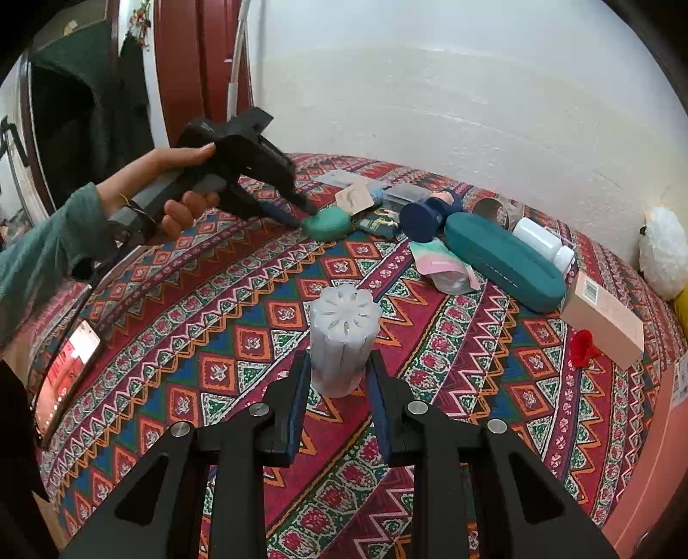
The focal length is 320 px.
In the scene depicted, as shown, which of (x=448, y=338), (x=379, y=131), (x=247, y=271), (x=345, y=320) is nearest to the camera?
(x=345, y=320)

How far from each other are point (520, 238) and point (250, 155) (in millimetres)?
306

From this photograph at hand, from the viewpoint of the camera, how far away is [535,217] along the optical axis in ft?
1.28

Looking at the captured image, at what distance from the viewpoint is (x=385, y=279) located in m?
0.26

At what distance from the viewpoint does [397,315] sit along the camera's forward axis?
0.22 meters

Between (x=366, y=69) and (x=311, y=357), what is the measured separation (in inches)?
24.79

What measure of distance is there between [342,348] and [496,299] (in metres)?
0.22

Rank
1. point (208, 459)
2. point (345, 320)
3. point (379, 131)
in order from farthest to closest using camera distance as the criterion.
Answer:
point (379, 131) → point (345, 320) → point (208, 459)

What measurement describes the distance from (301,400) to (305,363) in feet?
0.06

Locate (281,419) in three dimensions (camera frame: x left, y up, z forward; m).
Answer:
(0.015, -0.034, 0.066)

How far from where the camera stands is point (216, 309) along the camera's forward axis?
22.9 cm

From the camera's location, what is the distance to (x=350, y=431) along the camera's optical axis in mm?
153

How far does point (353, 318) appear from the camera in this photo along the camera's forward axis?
0.287 ft

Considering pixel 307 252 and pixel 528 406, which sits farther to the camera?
pixel 307 252

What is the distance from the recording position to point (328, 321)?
87 mm

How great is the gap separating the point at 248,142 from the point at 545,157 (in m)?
0.51

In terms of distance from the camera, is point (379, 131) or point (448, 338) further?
point (379, 131)

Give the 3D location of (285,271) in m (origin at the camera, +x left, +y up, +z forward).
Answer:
(0.050, 0.021, 0.267)

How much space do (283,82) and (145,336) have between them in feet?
2.36

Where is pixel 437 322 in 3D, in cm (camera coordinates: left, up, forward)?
(-8.8, -2.5, 21.8)

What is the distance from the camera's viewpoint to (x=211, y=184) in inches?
9.16

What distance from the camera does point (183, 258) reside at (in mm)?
288

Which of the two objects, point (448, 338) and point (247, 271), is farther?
point (247, 271)
